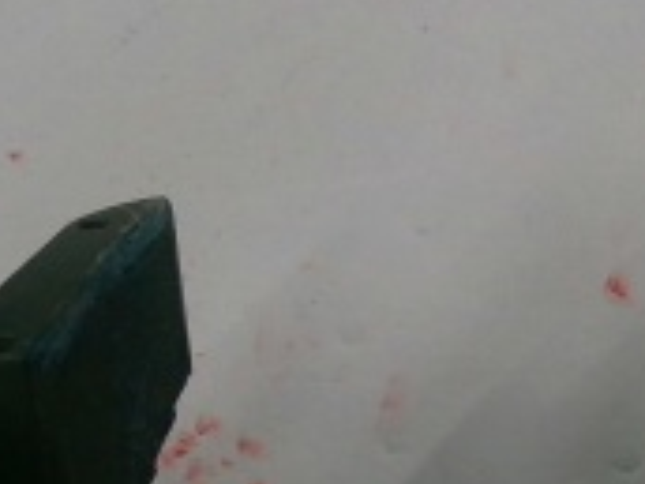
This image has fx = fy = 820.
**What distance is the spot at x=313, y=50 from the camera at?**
18.1 centimeters

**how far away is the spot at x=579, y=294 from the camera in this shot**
13.2 centimeters

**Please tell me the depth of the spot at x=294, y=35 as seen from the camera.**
18.5 centimeters

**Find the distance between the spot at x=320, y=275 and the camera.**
15.1 centimeters

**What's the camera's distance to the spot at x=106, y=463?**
8.7 centimeters

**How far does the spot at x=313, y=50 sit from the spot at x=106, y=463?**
11.6 centimeters

